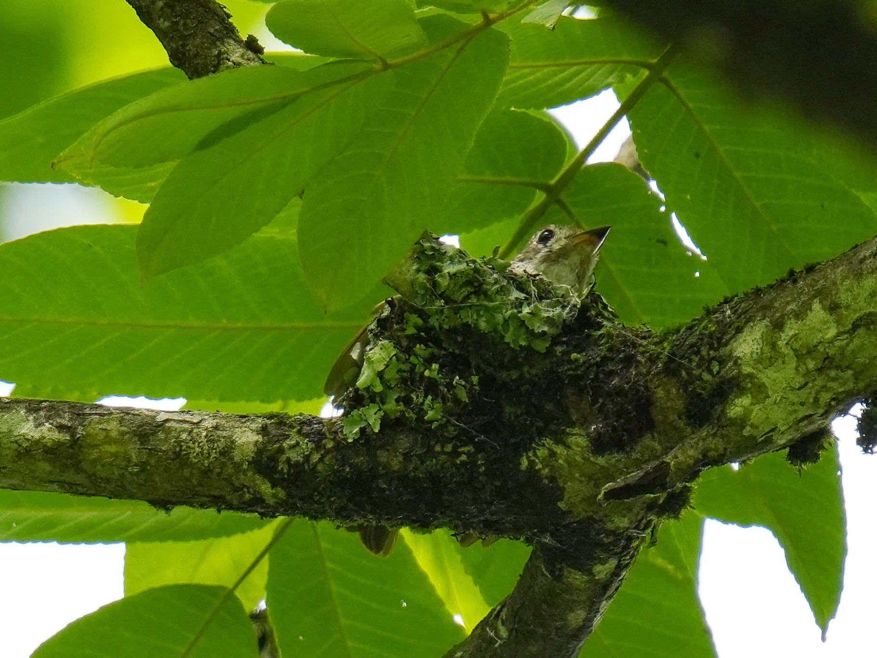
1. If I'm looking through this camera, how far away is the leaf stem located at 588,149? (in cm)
The depth is 41.5 centimetres.
